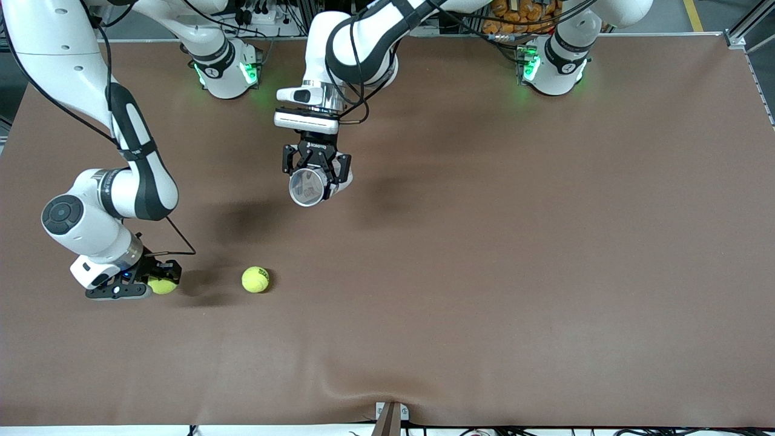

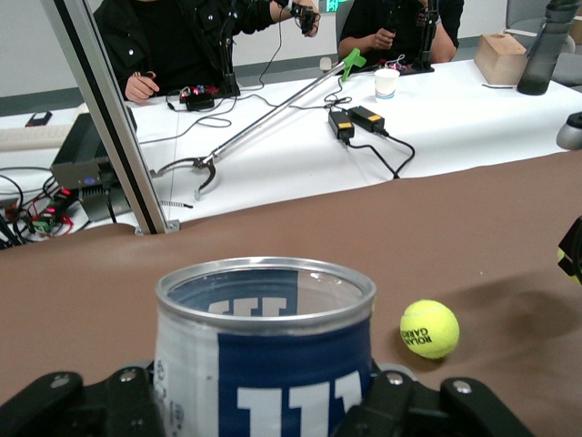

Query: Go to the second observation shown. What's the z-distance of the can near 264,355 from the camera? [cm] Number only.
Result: 8.6
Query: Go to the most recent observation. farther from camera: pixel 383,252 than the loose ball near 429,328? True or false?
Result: True.
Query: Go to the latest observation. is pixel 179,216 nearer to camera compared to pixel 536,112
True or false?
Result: True.
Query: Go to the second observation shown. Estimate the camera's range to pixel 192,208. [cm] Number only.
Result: 70.5
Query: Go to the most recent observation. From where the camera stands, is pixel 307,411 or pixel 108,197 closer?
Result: pixel 307,411
